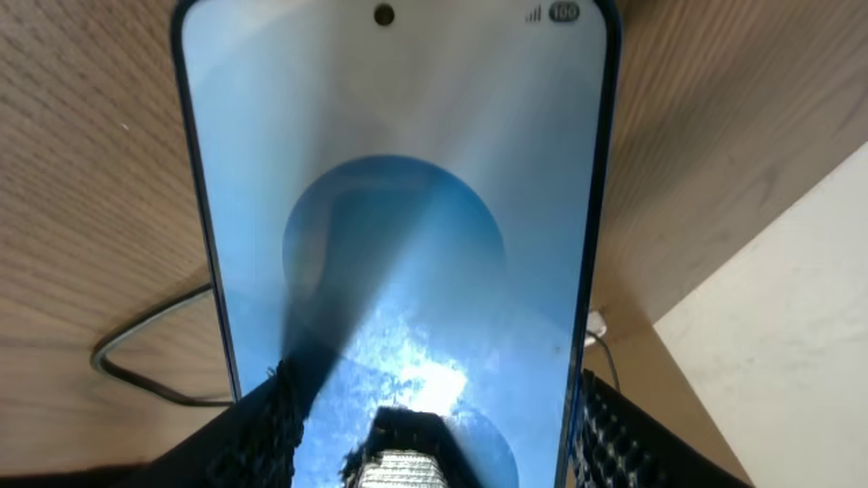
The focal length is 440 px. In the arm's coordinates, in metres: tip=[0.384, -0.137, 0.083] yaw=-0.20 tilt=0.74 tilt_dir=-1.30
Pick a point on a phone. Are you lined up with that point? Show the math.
Phone: pixel (399, 119)
Going straight down, the gripper lands at: (426, 383)
Error right in the picture ~ 0.010 m (as if seen from straight overhead; perspective puts the point's pixel left of the landing spot)
Error up in the picture ~ 0.042 m
Picture right, in the arm's axes = (cos(yaw), sin(yaw)) = (cos(-0.20), sin(-0.20)) = (0.980, -0.199)
Picture up, in the arm's axes = (-sin(yaw), cos(yaw)) = (0.199, 0.980)
Move = error right * picture right + error up * picture up = 0.010 * (0.980, -0.199) + 0.042 * (0.199, 0.980) = (0.018, 0.039) m
Target = tip + move = (0.384, -0.137) + (0.018, 0.039) = (0.402, -0.098) m
Length of the move = sqrt(0.018**2 + 0.039**2) = 0.043 m
Lined up (within 0.02 m)? 0.043 >= 0.02, so no
